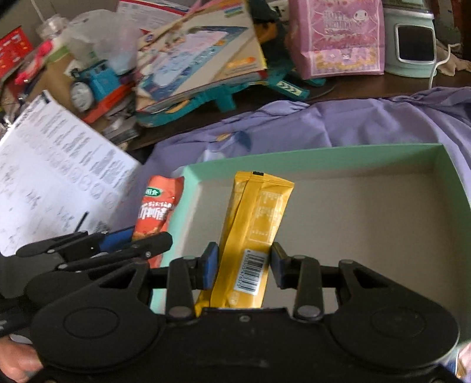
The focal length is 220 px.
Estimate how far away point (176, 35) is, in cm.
39.3
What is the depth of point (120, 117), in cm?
62.7
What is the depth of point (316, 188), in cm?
26.8
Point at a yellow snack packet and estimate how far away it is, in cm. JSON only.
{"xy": [259, 198], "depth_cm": 13.1}
